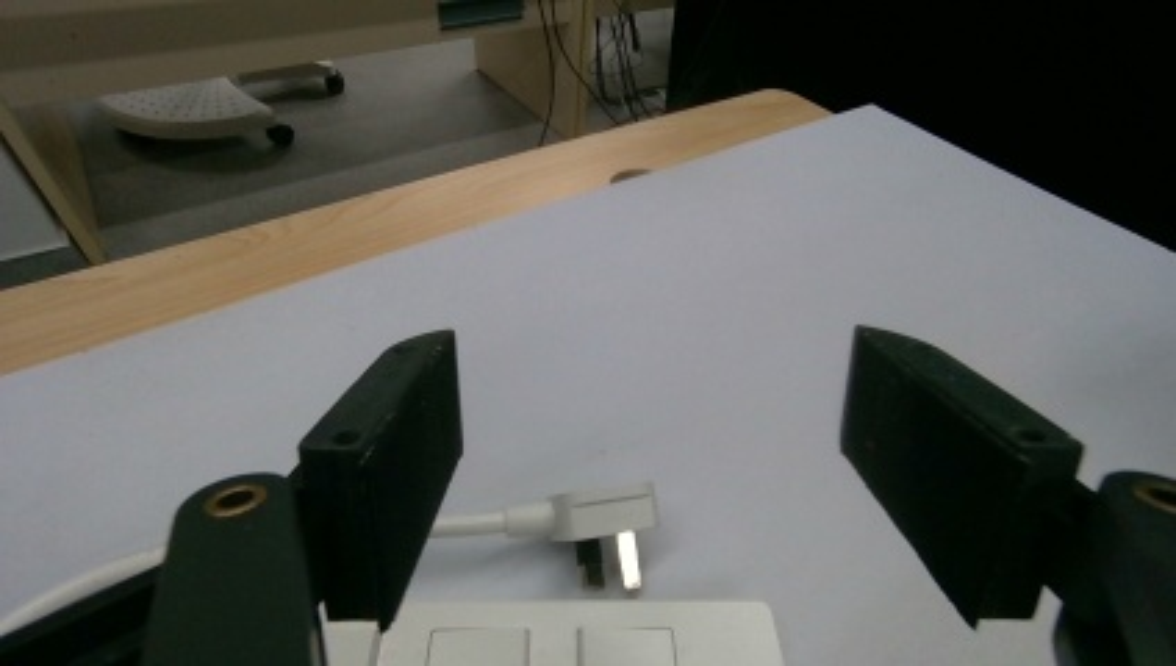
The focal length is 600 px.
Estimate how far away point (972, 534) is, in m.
0.07
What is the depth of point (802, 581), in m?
0.22
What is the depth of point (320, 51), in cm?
122.4
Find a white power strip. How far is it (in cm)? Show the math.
Location: (545, 631)
Opposite edges: (386, 634), (775, 634)
Apparent size = 775 - 386 = 389 px
Real size ~ 11.8 cm
Depth = focal length * real size / apparent size = 600 * 11.8 / 389 = 18.2 cm
